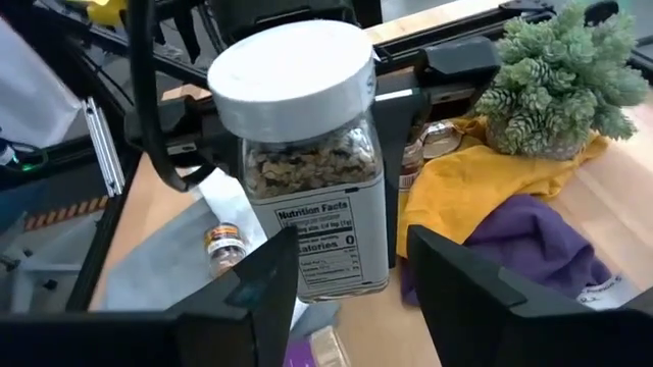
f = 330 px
Determine the displacement, expressed in the gripper frame, that brings the fingertips to the purple cloth seen at (x=520, y=245). Use mm. Use signs: + is left and down and forward.

-153, 89, 141

distance camera the mustard cloth seen at (x=480, y=184)
Use mm.

311

left or right of the gripper, the mustard cloth seen at (x=480, y=184)?

right

